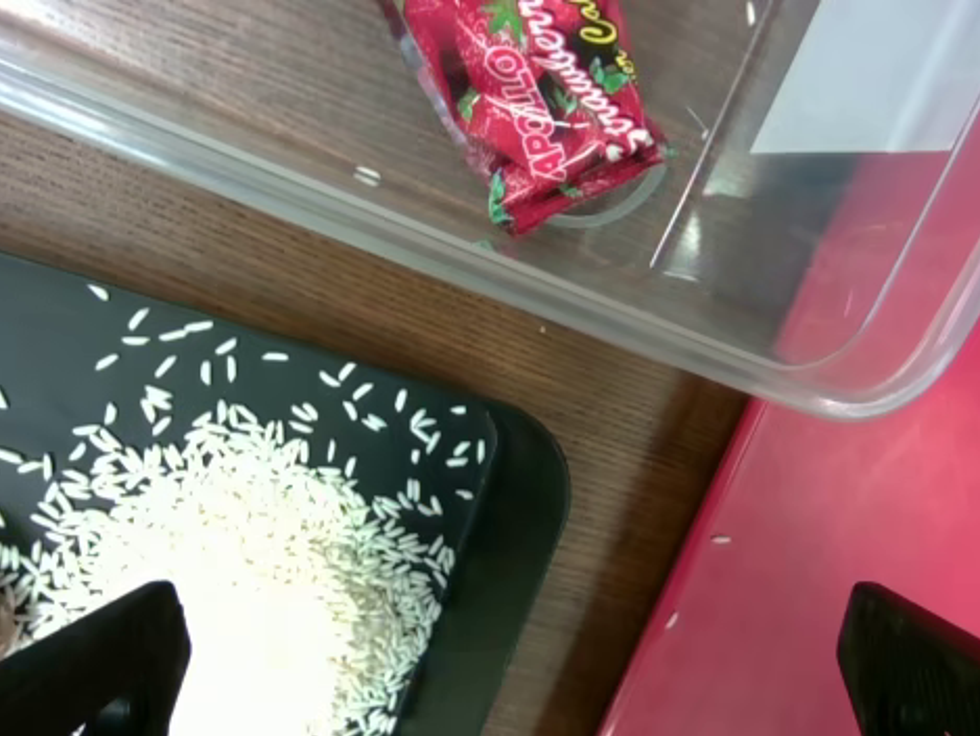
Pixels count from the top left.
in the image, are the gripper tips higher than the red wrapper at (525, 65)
No.
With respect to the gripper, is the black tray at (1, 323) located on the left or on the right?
Left.
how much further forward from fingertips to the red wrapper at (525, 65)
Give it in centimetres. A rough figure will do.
Roughly 9 centimetres.
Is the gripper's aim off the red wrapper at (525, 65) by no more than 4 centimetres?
No.
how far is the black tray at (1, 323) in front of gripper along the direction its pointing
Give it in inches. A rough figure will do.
Roughly 3 inches.
